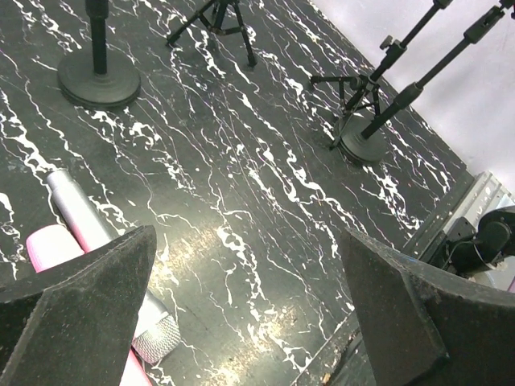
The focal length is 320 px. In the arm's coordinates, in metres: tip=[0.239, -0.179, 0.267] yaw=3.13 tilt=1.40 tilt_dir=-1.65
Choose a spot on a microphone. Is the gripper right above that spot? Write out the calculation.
Microphone: pixel (156, 335)
Where the gripper would land: (169, 314)
Gap right in the picture ≈ -0.015 m
Gap up in the picture ≈ -0.026 m
Picture right, in the arm's axes = (cos(yaw), sin(yaw)) = (cos(3.13), sin(3.13)) = (-1.000, 0.012)
Picture up, in the arm's axes = (-sin(yaw), cos(yaw)) = (-0.012, -1.000)
Move = gap right × picture right + gap up × picture up = -0.015 × (-1.000, 0.012) + (-0.026) × (-0.012, -1.000) = (0.015, 0.026) m
New position = tip + move = (0.239, -0.179) + (0.015, 0.026) = (0.254, -0.153) m
Distance to move = √(0.015² + 0.026²) = 0.030 m
Lined up (within 0.02 m)? 0.030 ≥ 0.02, so no
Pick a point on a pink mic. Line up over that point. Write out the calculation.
Pink mic: pixel (52, 245)
Where the gripper would land: (169, 314)
Gap right in the picture ≈ -0.126 m
Gap up in the picture ≈ 0.051 m
Picture right, in the arm's axes = (cos(yaw), sin(yaw)) = (cos(3.13), sin(3.13)) = (-1.000, 0.012)
Picture up, in the arm's axes = (-sin(yaw), cos(yaw)) = (-0.012, -1.000)
Move = gap right × picture right + gap up × picture up = -0.126 × (-1.000, 0.012) + 0.051 × (-0.012, -1.000) = (0.125, -0.053) m
New position = tip + move = (0.239, -0.179) + (0.125, -0.053) = (0.364, -0.232) m
Distance to move = √(0.125² + (-0.053)²) = 0.136 m
Lined up before moving (within 0.02 m)? 0.136 ≥ 0.02, so no
